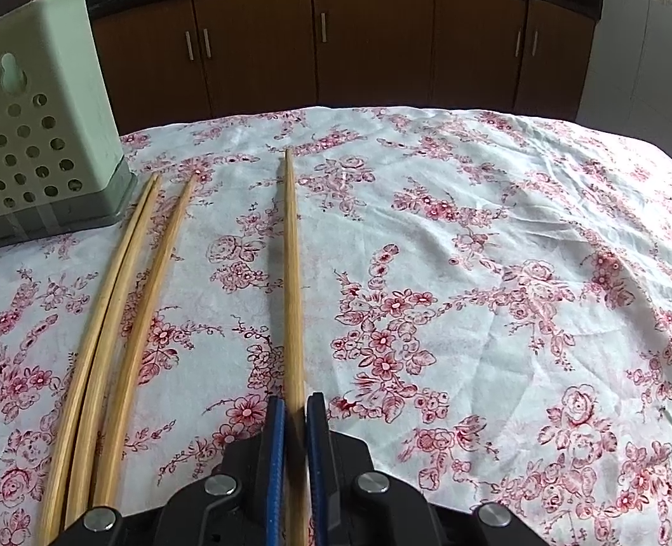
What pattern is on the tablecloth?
It has a red and pink floral pattern on a white background.
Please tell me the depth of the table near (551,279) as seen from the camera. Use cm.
18.1
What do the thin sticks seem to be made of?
They seem to be made of wood or bamboo.
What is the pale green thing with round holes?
It looks like a plastic holder or basket.
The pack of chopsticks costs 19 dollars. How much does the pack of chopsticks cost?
19 dollars
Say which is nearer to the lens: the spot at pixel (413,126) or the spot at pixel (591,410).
spot at pixel (591,410)
